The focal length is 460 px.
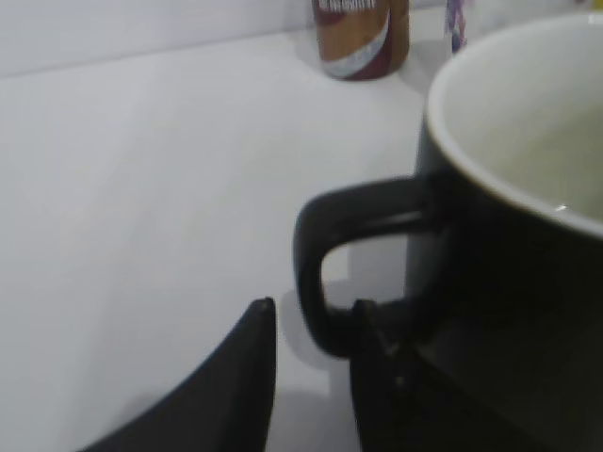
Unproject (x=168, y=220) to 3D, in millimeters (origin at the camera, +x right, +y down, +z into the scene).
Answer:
(-61, 5, 212)

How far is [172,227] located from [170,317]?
5.0 centimetres

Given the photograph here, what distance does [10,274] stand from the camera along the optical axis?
0.202m

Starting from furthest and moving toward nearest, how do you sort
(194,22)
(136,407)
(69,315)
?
(194,22)
(69,315)
(136,407)

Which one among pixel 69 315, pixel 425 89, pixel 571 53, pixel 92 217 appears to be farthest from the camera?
pixel 425 89

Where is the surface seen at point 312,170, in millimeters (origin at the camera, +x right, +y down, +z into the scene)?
(5, -19, 223)

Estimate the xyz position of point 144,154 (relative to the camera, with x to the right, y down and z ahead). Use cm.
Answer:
(-8.7, -3.1, 25.8)

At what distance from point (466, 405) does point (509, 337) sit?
0.70 inches

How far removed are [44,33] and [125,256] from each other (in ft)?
0.840

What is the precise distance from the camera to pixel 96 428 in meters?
0.143

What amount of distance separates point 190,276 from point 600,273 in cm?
14.6

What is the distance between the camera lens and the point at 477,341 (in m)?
0.090

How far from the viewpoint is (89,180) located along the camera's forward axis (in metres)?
0.247

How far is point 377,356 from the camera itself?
0.089 metres

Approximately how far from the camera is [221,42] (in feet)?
1.190

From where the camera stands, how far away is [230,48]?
35.2 centimetres

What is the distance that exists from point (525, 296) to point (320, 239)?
0.036 metres

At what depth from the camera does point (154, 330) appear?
16.7cm

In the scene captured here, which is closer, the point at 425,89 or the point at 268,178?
the point at 268,178

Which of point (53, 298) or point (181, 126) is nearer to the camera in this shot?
point (53, 298)

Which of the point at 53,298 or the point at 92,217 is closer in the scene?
the point at 53,298

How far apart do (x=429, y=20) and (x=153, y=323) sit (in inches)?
11.22

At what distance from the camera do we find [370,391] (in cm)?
9.2
